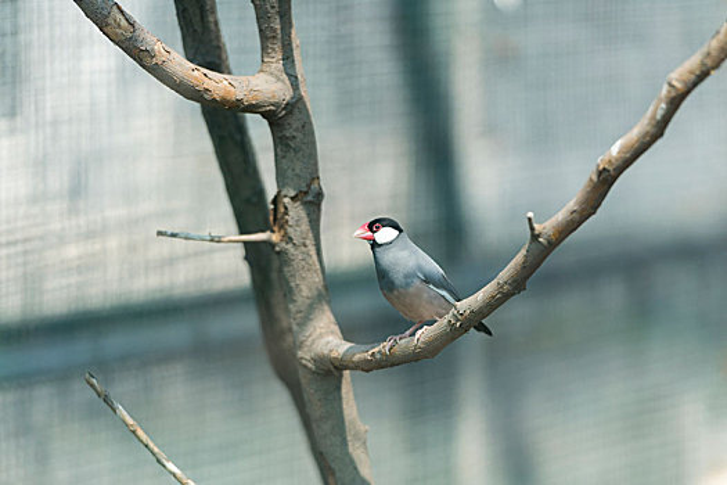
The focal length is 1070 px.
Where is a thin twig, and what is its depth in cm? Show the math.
Location: (222, 237)
Opposite edges: (157, 234), (277, 239)
Apparent size = √((277 - 157)² + (239 - 234)²) = 120 px
Actual size ≈ 8.5 cm
Distance = focal length × actual size / apparent size = 1070 × 8.5 / 120 = 75.8 cm
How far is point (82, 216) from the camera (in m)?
0.909
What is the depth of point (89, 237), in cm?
91.4
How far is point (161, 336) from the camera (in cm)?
94.4
